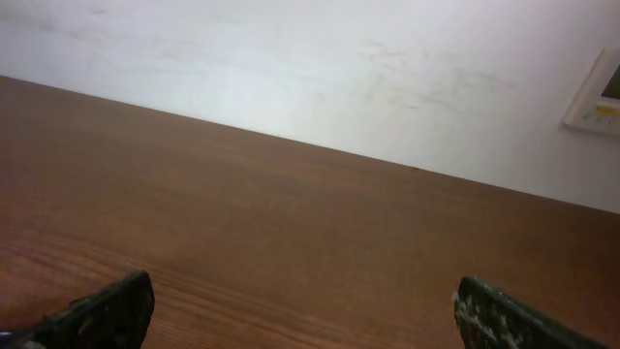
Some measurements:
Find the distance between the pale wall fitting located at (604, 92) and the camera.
49.9 centimetres
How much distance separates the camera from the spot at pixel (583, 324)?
33.6 centimetres
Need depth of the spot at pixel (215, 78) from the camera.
61.6 centimetres
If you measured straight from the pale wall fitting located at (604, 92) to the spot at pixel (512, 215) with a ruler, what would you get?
24.1 centimetres
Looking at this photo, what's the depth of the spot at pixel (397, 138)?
60.4 centimetres
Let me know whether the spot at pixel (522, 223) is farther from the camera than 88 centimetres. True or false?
false
